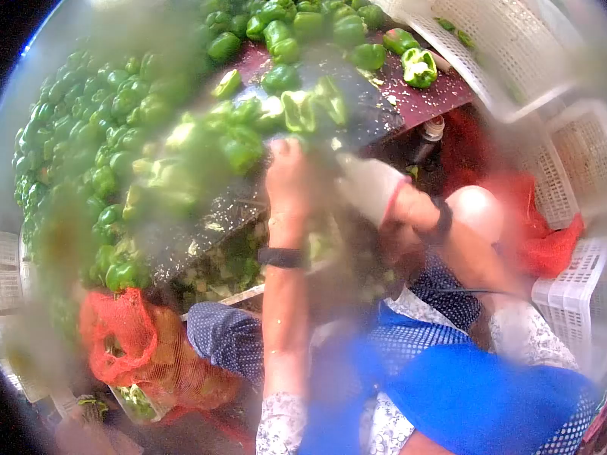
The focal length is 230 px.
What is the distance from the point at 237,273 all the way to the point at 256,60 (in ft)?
1.840

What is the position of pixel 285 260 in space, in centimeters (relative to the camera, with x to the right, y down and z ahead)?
(-2.4, 4.4, 30.8)

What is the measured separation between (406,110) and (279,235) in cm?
37.6

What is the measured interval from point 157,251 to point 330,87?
0.511 m

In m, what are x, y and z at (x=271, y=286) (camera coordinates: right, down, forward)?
(-0.044, 0.078, 0.306)

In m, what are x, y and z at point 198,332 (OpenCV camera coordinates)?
(-0.201, 0.192, 0.373)

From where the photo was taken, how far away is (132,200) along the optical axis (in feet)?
1.528

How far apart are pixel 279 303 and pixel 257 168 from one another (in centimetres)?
25.9

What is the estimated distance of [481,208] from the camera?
28.8 cm

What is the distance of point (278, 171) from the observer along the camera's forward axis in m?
0.319

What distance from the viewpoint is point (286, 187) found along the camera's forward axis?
1.019 feet

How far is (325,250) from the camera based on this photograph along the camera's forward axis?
49.5cm

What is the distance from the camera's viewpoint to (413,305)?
1.290 feet

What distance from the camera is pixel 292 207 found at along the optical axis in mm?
308

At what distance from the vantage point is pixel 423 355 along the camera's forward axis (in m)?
0.233

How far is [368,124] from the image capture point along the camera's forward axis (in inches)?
16.45
